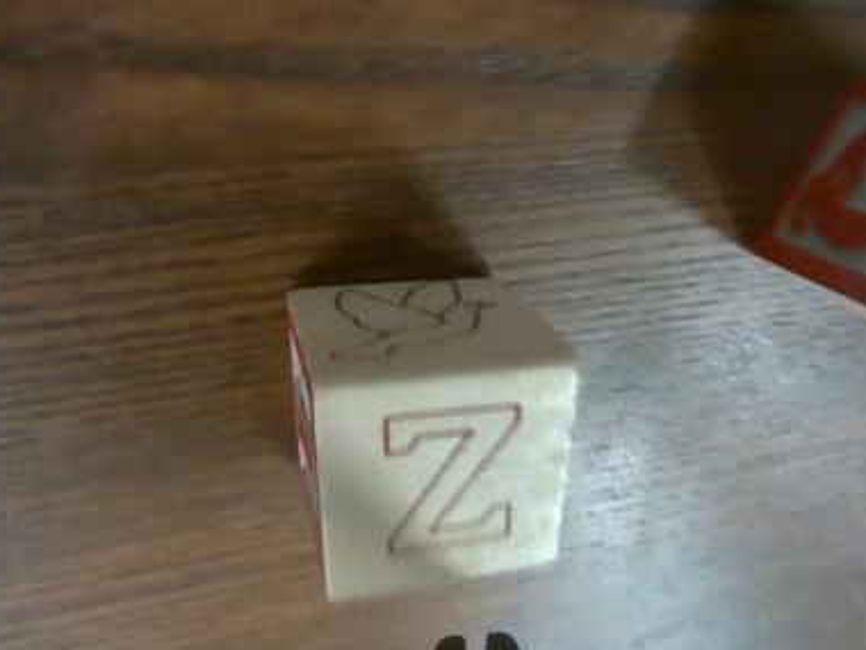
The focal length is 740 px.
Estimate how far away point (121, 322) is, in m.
0.096
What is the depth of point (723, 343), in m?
0.128
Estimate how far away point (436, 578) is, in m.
0.092
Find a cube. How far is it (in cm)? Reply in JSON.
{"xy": [431, 366], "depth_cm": 8.1}
